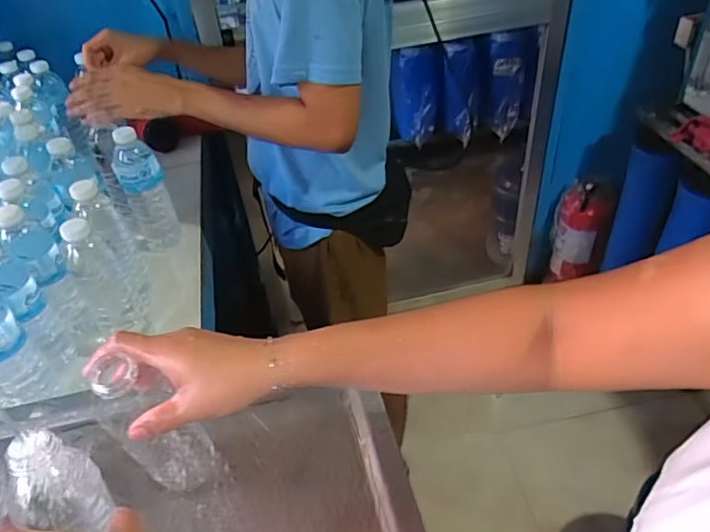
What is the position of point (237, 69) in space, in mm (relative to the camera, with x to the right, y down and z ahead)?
(-223, -373, 1029)

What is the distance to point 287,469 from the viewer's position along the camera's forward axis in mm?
555

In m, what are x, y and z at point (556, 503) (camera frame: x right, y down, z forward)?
(0.520, 0.613, 1.402)

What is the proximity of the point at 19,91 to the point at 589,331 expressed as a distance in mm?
979

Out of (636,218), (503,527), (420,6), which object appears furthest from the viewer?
(636,218)

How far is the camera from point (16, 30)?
112.8cm

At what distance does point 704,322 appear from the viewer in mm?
304

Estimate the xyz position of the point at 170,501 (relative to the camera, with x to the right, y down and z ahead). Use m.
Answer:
(-0.181, 0.232, 0.534)

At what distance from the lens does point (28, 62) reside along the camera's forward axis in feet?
3.438

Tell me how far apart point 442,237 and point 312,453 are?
69.80 inches

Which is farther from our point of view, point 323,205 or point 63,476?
point 323,205

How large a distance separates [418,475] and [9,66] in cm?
129.6

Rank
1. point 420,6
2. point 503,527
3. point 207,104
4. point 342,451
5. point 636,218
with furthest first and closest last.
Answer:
point 636,218 > point 503,527 > point 420,6 > point 207,104 > point 342,451

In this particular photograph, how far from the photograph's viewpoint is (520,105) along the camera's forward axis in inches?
98.07

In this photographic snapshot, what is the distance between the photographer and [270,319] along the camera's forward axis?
1.733 meters

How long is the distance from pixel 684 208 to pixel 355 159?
94.6 cm

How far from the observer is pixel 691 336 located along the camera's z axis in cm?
31.6

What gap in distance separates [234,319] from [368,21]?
1.105 metres

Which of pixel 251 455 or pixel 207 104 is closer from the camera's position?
pixel 251 455

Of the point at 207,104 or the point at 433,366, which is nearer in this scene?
the point at 433,366

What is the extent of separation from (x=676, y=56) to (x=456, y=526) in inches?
51.91

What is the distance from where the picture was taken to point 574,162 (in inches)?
67.27

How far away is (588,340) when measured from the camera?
0.373 meters
